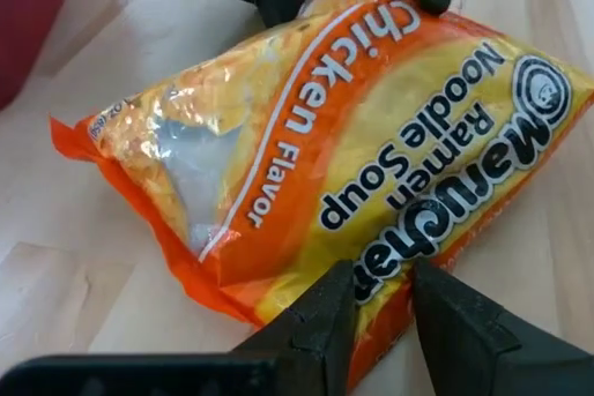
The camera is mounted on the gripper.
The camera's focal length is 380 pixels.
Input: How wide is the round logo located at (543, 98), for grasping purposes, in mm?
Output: Roughly 21 millimetres
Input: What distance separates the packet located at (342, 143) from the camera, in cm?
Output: Roughly 10.5 centimetres
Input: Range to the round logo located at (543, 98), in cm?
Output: Roughly 11.8 centimetres
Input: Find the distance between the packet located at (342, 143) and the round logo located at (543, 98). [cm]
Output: Roughly 6.7 centimetres
